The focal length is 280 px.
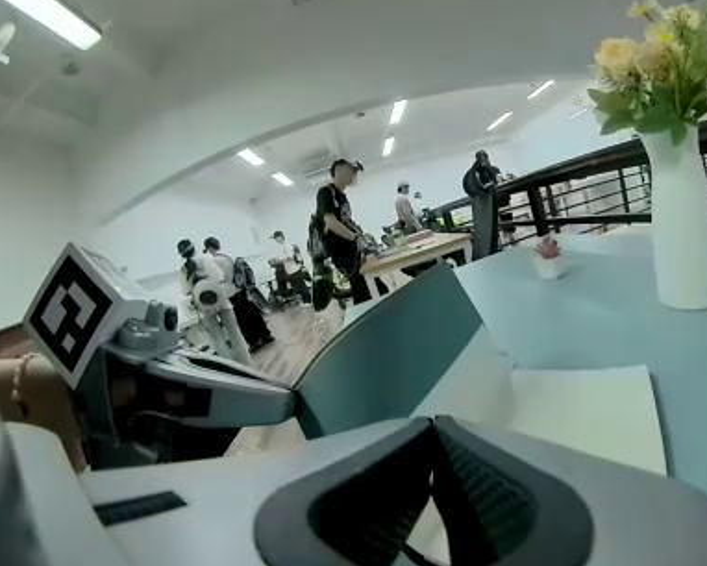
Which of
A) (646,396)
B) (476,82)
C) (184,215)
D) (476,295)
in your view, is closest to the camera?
(646,396)

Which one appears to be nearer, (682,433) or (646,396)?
(682,433)

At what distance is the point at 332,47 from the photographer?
2260mm

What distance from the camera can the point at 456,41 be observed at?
84.20 inches

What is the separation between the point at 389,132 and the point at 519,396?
514.9cm

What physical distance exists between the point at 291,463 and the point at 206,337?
4.516 m

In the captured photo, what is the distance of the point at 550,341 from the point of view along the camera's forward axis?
29.8cm

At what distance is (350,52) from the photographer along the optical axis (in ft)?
7.439

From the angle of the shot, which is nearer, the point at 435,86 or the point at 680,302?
the point at 680,302

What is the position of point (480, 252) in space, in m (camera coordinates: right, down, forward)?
(0.630, -0.158, 1.304)

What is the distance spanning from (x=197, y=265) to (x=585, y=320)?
4.222 metres

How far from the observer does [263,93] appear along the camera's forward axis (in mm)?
2429

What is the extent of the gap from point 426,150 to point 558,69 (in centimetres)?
268.2

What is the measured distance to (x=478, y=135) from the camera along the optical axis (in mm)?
4358

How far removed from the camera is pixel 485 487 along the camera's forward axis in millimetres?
67

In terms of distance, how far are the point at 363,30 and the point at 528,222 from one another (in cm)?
248.8

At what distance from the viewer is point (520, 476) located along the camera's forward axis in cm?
5.6

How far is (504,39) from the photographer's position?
2062mm

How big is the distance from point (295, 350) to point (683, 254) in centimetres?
363.3

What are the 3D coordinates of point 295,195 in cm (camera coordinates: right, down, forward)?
(-116.5, -167.6, 546.3)

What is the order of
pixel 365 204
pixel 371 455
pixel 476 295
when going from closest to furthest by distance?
pixel 371 455, pixel 476 295, pixel 365 204

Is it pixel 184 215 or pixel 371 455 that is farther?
pixel 184 215

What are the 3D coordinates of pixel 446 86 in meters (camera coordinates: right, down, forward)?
(0.813, -1.978, 2.330)
